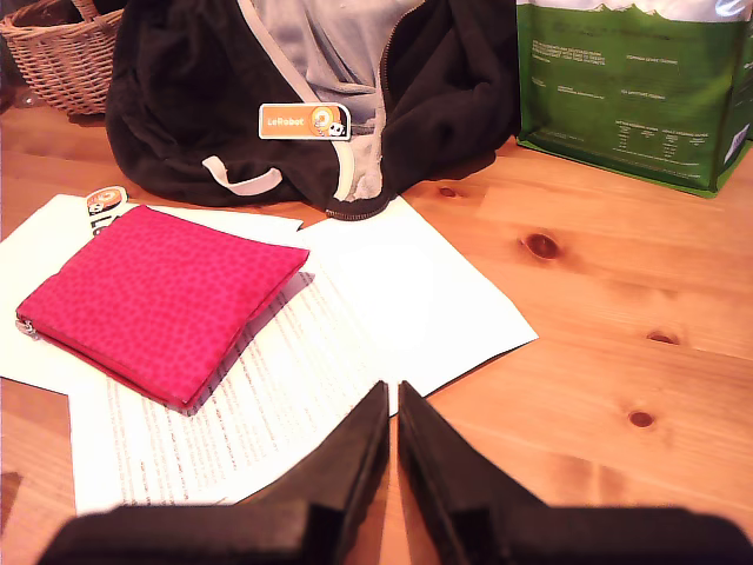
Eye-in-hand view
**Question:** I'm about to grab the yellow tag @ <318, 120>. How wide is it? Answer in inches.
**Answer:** roughly 1.4 inches

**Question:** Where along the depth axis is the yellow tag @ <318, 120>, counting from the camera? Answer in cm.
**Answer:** 54.0 centimeters from the camera.

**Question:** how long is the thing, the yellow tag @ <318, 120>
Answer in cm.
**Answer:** 9.9 centimeters end to end.

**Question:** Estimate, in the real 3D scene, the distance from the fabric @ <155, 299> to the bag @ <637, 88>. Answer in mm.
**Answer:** ~387 millimeters

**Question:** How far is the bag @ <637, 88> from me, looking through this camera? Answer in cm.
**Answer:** It's 40.2 centimeters away.

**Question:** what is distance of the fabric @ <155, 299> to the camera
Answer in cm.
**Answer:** Close to 38.2 centimeters.

